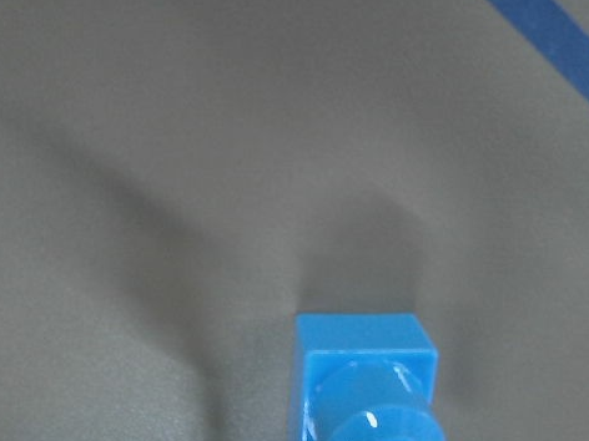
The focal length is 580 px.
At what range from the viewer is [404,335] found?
0.133 meters

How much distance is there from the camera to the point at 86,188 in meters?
0.128

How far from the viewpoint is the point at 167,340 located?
142mm

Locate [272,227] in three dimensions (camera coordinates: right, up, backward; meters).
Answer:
(-0.005, -0.002, -0.135)

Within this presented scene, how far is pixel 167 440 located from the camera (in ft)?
0.495

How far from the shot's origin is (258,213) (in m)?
0.134

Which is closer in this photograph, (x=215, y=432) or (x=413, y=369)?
(x=413, y=369)

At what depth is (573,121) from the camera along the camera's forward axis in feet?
0.445

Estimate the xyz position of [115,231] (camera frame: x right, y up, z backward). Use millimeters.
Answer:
(-40, -2, -131)

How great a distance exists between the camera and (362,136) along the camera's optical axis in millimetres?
131

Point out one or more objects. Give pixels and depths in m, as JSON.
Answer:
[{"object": "blue block", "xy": [365, 409], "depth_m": 0.110}]

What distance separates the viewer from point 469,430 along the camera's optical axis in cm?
16.1

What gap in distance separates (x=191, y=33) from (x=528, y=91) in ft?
0.251

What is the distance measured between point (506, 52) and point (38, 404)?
138mm

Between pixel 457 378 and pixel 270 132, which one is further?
pixel 457 378

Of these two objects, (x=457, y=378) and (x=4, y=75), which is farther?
(x=457, y=378)

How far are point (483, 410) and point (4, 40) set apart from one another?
14.8 centimetres

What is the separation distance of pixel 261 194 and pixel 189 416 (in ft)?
0.202
